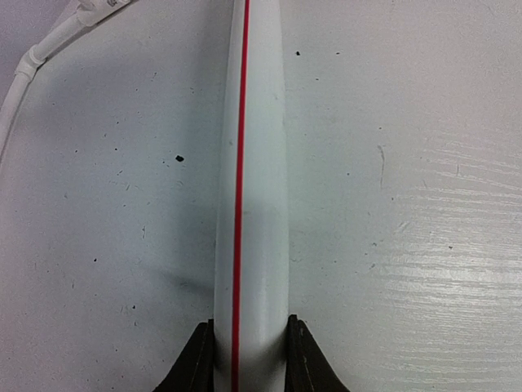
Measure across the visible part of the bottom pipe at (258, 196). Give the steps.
Actual size ≈ 2.5 cm
Edges: (218, 196), (287, 196)
Size in the image = 287 − 218 = 69 px
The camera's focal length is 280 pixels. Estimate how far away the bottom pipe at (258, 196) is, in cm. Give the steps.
Depth = focal length × actual size / size in the image = 280 × 2.5 / 69 = 10.1 cm
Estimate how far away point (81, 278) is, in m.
0.14
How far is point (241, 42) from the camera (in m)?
0.12
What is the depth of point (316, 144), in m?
0.11
